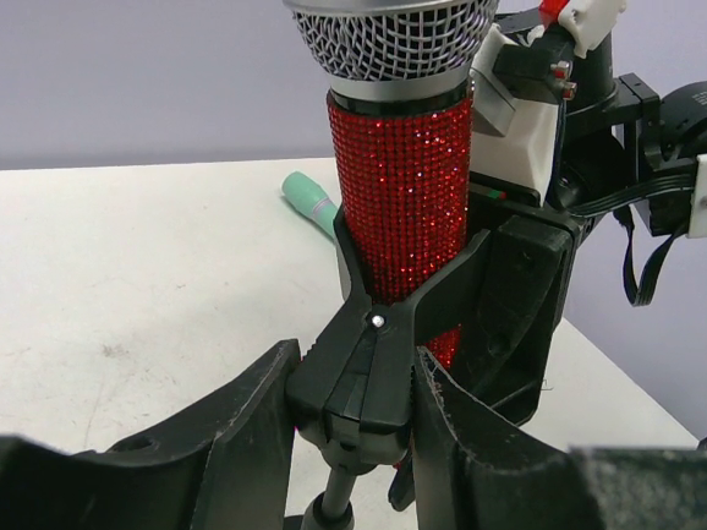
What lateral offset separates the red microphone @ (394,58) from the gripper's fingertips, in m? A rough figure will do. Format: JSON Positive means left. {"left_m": -0.01}
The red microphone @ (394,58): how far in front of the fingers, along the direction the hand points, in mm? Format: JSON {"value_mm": 35}
